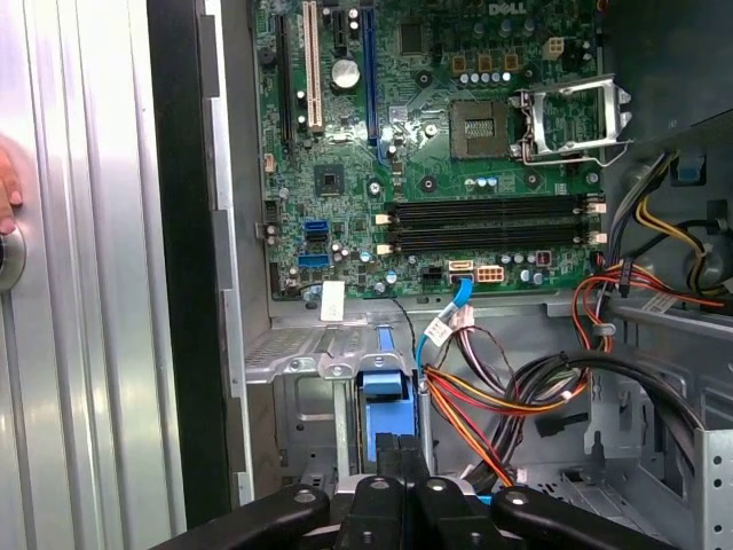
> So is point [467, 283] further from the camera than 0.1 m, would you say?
Yep.
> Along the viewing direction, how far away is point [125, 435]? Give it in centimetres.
36.2
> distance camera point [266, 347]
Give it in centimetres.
26.4
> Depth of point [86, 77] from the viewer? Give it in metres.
0.343
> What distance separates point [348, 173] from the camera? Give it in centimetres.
33.1
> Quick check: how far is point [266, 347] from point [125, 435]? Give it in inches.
7.4
